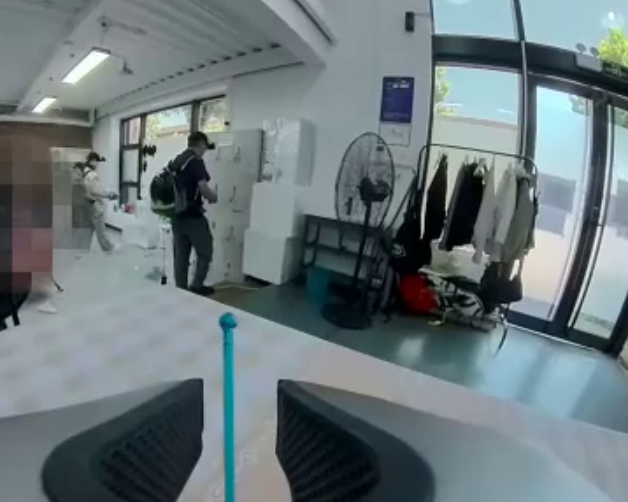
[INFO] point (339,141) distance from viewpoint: 2.63 meters
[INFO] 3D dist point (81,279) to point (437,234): 3.87 meters
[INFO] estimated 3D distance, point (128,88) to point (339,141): 3.78 meters
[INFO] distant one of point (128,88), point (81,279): point (128,88)
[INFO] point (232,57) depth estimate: 2.77 meters
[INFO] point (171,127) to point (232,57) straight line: 1.75 meters
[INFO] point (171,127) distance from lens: 3.75 meters
